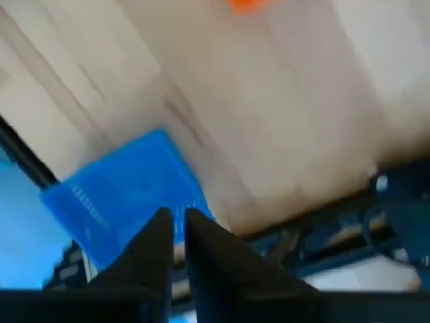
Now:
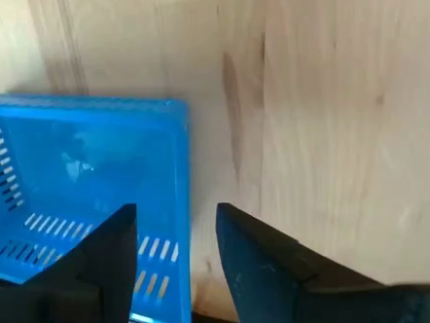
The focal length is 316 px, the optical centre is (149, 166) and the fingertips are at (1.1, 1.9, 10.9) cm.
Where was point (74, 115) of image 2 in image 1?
[114, 158]
